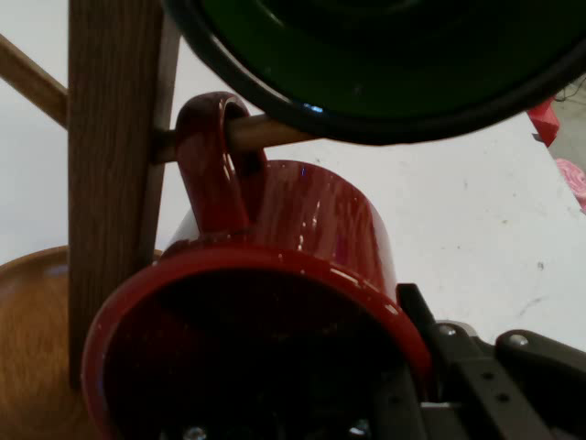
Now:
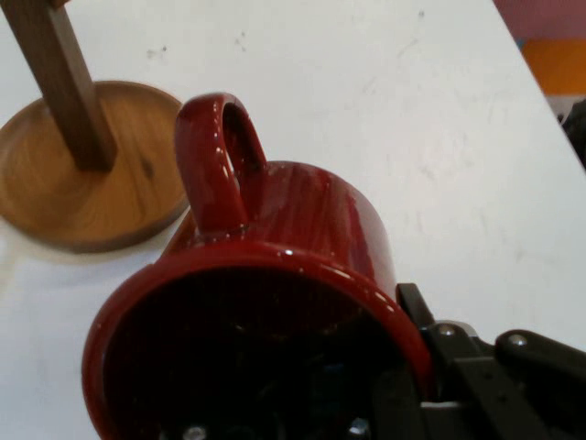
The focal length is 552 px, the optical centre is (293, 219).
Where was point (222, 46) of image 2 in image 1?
hidden
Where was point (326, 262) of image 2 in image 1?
moved
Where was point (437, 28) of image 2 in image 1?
[561, 291]
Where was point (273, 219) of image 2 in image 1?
moved
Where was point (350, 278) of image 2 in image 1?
moved
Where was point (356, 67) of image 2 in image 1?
[468, 316]
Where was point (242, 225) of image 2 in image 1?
moved
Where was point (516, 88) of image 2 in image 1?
out of view
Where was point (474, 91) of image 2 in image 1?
out of view
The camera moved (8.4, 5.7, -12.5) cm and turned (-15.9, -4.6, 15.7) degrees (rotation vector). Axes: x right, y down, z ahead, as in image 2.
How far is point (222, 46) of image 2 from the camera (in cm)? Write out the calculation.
In image 1: hidden, so can't triangulate
Estimated depth ≈ 48.2 cm
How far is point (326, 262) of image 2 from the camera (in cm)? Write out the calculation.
In image 1: it moved, so can't triangulate
Estimated depth ≈ 12.1 cm
